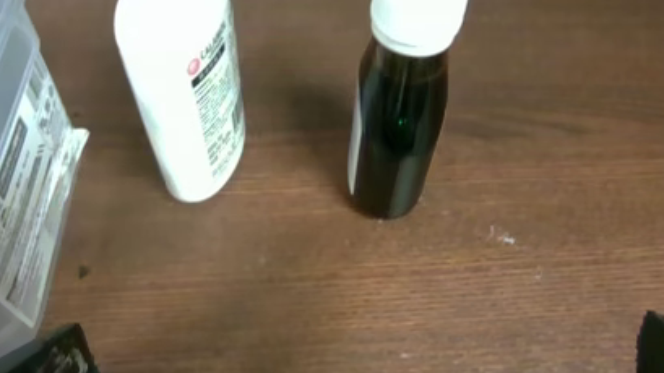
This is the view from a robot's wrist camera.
Turn the picture a quarter turn clockwise: would the white bottle near column 182, row 90 be above or below the dark bottle near column 405, row 90?
Answer: Above
If the left side of the image is trimmed away right up to the gripper, is the white bottle near column 182, row 90 removed?
Answer: Yes
